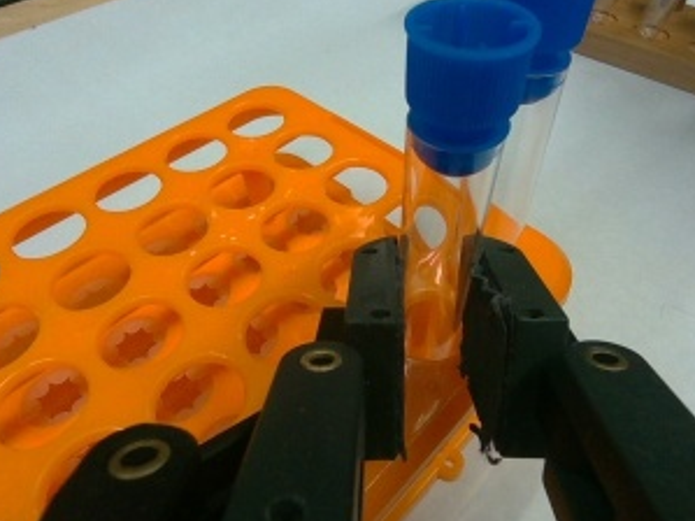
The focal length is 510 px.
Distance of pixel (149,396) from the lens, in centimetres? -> roughly 10.5 centimetres
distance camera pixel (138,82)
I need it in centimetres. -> roughly 27.5 centimetres
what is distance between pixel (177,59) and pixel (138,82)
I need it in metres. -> roughly 0.028 metres
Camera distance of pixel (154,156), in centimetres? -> roughly 15.5 centimetres
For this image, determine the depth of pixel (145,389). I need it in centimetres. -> roughly 10.7 centimetres
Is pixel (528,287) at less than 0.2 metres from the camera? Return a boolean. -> true
